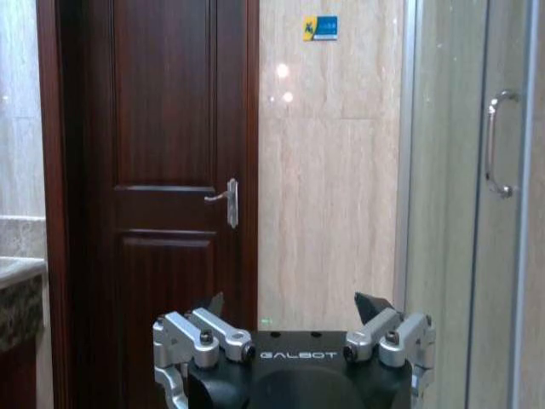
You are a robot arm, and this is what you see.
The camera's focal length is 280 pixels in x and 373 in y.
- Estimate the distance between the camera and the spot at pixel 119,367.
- approximately 119.8 cm
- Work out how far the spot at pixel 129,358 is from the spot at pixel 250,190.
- approximately 79.7 cm
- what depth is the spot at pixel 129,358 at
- approximately 119.5 cm
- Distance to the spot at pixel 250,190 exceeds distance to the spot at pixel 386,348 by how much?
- approximately 89.3 cm
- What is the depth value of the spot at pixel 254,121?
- approximately 100.2 cm
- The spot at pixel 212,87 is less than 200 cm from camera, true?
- yes
